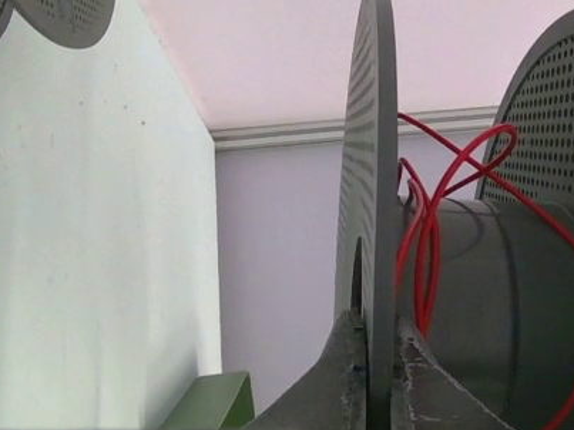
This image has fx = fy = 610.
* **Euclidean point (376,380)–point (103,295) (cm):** 44
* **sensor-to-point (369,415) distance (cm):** 9
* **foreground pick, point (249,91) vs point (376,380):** point (376,380)
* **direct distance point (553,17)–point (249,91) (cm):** 42
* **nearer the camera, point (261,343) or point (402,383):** point (402,383)
